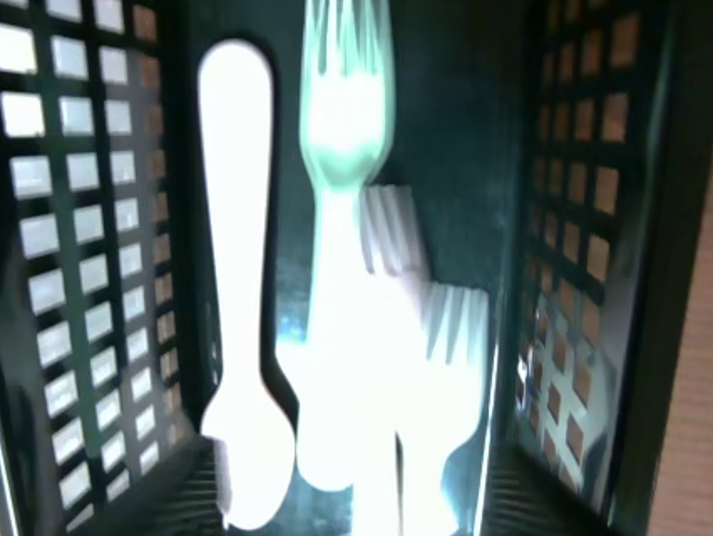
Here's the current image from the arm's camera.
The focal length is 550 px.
the white spoon located at 245,421 left-right relation to gripper = left
the white spoon located at 245,421 forward separation from the fingertips along the tool axis (cm) = 7.5
